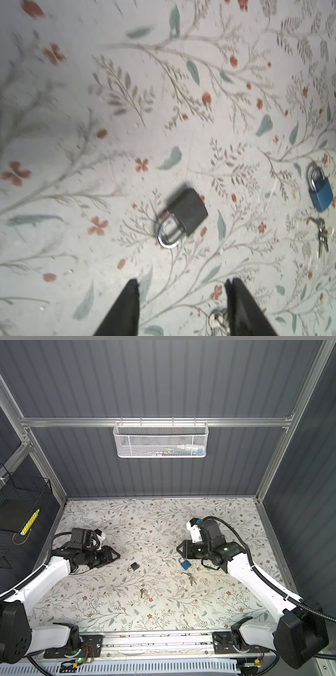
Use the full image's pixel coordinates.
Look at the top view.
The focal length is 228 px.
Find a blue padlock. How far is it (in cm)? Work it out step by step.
Pixel: (320, 192)
Endpoints: (311, 162), (326, 209)
Size in the image = √((326 - 311)² + (209 - 162)²) = 49 px
Physical size ≈ 6.7 cm
Distance from the camera = focal length · physical size / size in the image = 228 · 6.7 / 49 = 31.2 cm
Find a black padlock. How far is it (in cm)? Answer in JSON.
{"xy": [186, 215], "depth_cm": 19.9}
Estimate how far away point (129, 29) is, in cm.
17.5
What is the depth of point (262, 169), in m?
0.269
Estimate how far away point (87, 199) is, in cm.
16.5
